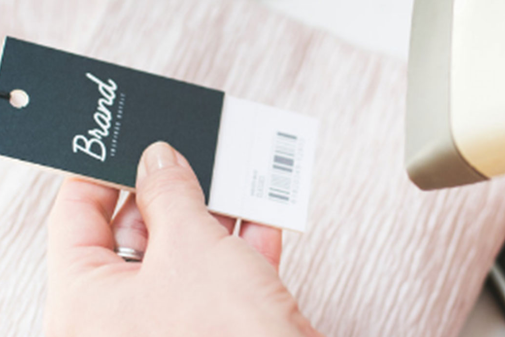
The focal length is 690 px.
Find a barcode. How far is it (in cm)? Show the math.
Location: (283, 168)
Edges: (279, 202), (286, 133)
Apparent size = √((286 - 279)² + (202 - 133)²) = 69 px
Actual size ≈ 2.9 cm
Distance from the camera = focal length × actual size / apparent size = 690 × 2.9 / 69 = 29.0 cm
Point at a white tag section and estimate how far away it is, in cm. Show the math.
Location: (263, 164)
Edges: (256, 102), (271, 225)
Apparent size = √((271 - 256)² + (225 - 102)²) = 124 px
Actual size ≈ 5.2 cm
Distance from the camera = focal length × actual size / apparent size = 690 × 5.2 / 124 = 28.9 cm
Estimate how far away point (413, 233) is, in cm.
34.3
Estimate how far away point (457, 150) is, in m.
0.23
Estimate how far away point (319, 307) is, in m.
0.33
